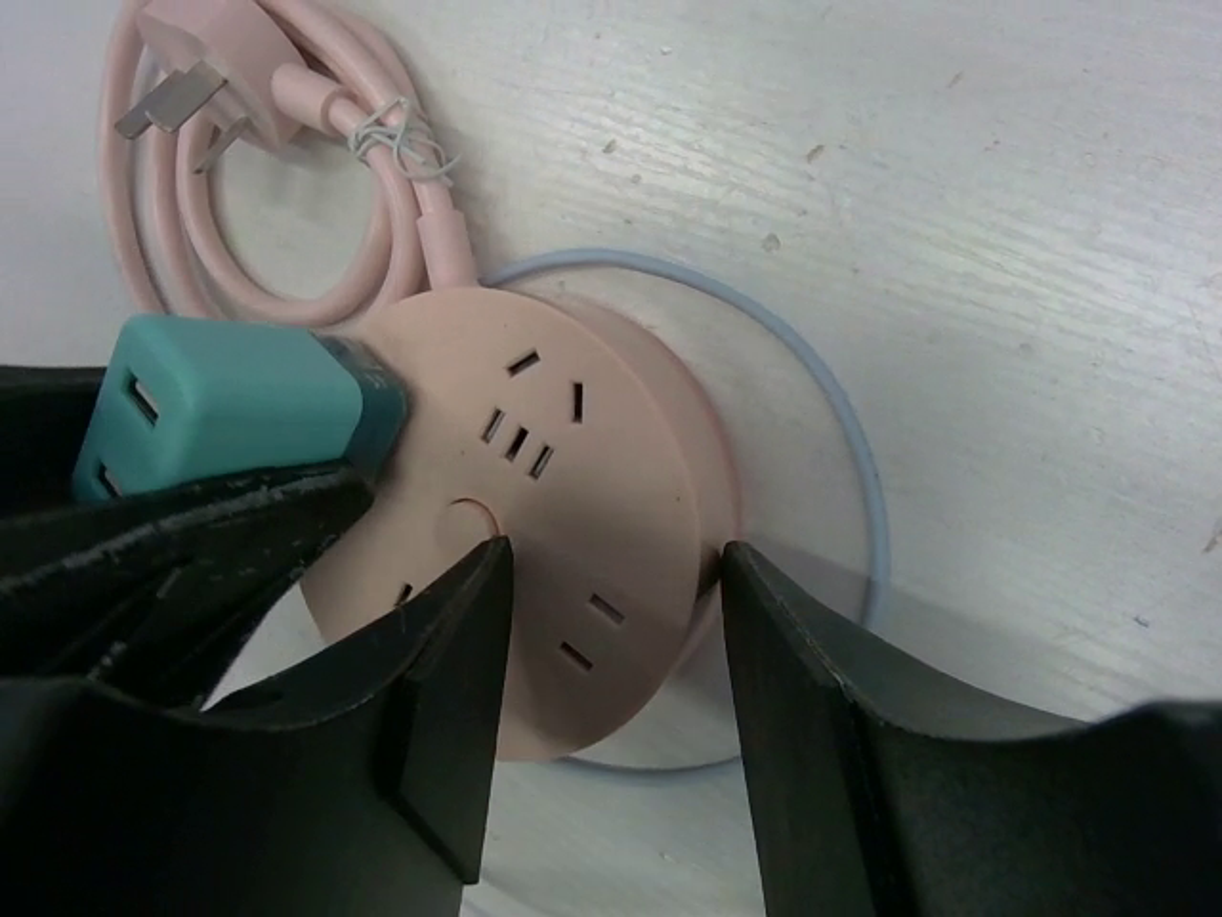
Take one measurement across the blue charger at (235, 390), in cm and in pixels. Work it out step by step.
True size ≈ 2.7 cm
Edge pixels: (230, 322), (242, 471)
Size in the image = √((242 - 230)² + (471 - 322)²) = 149 px
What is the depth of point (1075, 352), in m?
0.135
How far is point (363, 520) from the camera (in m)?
0.162
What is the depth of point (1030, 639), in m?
0.145
